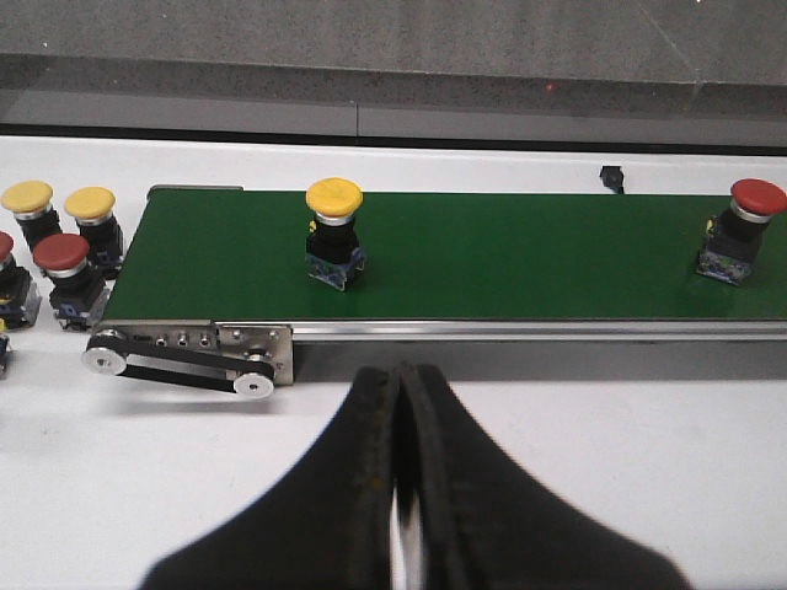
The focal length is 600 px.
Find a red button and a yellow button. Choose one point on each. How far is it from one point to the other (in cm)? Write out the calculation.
Red button: pixel (62, 251), depth ≈ 44.7 cm
Yellow button: pixel (332, 197), depth ≈ 40.8 cm
Difference across the image ≈ 20.5 cm
Depth difference = 44.7 - 40.8 = 3.9 cm
Total distance = √(difference across the image² + depth difference²) = √(20.5² + 3.9²) = 20.9 cm
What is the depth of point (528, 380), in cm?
48.0
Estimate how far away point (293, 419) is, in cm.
44.1
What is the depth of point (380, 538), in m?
0.068
